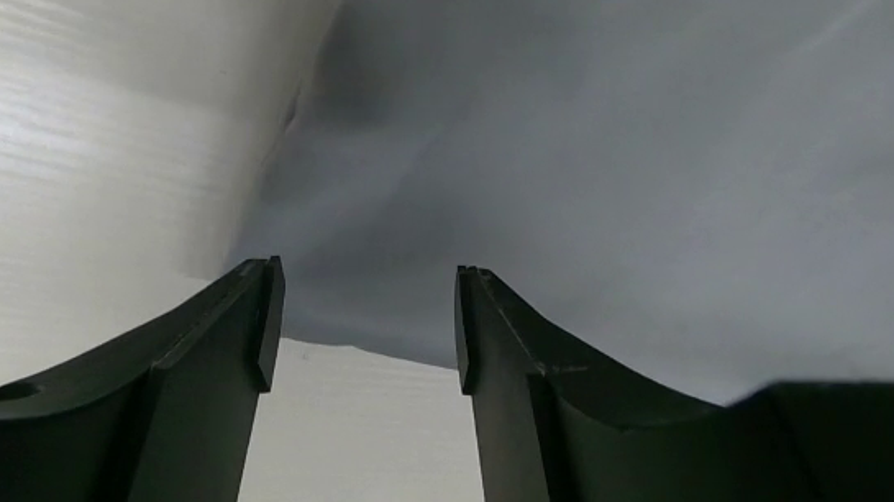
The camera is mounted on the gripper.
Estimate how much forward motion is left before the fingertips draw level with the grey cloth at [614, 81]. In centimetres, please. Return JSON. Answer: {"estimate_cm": 7}
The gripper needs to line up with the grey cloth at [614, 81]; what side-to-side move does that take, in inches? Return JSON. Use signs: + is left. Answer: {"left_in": -3}
